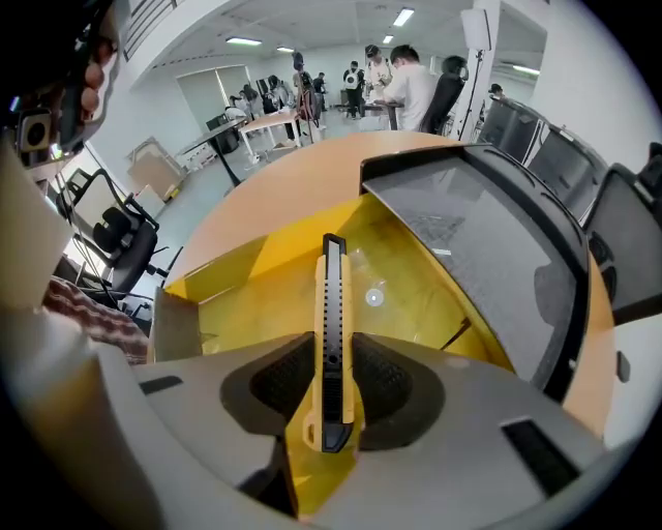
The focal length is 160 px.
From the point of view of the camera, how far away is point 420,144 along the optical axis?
0.317 meters

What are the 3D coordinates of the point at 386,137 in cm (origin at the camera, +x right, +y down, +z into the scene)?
(14.3, -33.0, 34.4)

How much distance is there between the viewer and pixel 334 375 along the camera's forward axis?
96mm

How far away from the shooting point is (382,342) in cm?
8.3

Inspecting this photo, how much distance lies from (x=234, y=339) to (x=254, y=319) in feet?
0.105

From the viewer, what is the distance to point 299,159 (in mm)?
299

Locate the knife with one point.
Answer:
(331, 310)

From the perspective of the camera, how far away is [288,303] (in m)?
0.151

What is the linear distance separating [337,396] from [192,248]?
0.280m

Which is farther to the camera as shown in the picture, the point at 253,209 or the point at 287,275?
the point at 253,209

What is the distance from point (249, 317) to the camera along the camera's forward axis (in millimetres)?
147

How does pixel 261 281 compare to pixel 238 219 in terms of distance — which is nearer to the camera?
pixel 261 281

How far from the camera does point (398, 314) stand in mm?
132

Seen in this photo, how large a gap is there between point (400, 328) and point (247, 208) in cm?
27.0

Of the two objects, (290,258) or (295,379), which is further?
(290,258)

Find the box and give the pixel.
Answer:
(414, 280)

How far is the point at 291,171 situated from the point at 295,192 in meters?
0.075

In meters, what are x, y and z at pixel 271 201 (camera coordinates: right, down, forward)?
(-0.099, -0.095, 0.233)

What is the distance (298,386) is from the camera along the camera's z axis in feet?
0.270
